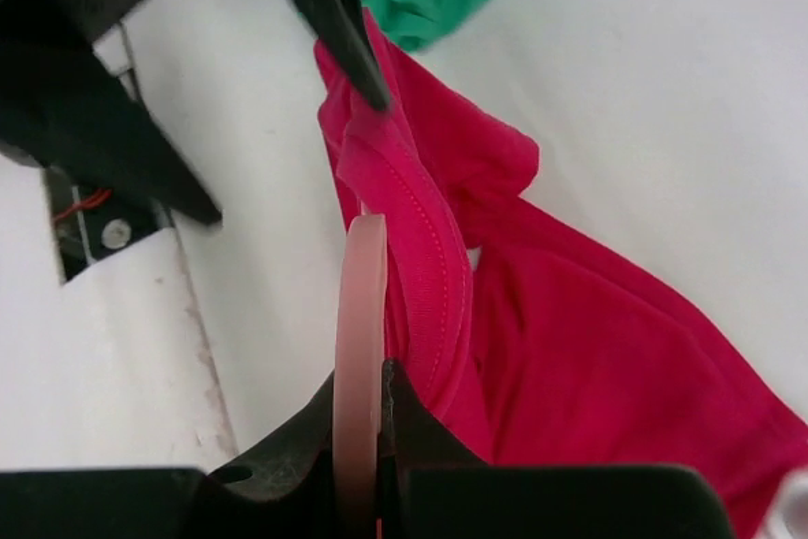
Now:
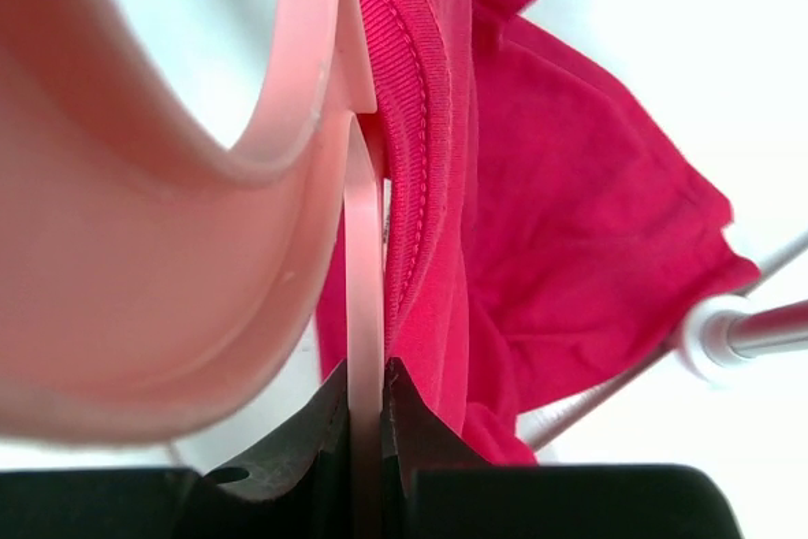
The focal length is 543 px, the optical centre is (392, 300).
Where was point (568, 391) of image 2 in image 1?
out of view
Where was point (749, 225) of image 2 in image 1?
out of view
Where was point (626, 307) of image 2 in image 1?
[706, 465]
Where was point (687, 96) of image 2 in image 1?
[788, 259]
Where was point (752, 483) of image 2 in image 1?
out of view
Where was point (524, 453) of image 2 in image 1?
out of view
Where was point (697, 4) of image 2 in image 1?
[806, 170]
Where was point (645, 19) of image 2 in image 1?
[750, 180]
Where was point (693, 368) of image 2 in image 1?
out of view
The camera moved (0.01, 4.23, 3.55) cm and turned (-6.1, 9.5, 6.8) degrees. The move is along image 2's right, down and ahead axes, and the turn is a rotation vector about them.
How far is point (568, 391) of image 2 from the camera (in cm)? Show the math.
Same point in image 1: out of view, so can't triangulate
Depth ~ 34.9 cm
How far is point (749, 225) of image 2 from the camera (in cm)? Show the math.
Same point in image 1: out of view, so can't triangulate
Depth ~ 35.6 cm
